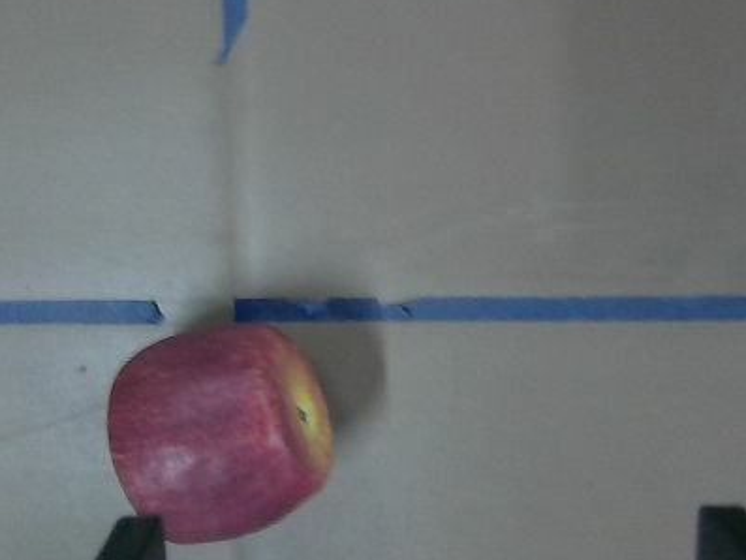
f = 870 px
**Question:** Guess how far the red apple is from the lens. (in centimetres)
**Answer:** 30.3

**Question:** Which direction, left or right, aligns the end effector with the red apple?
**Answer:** left

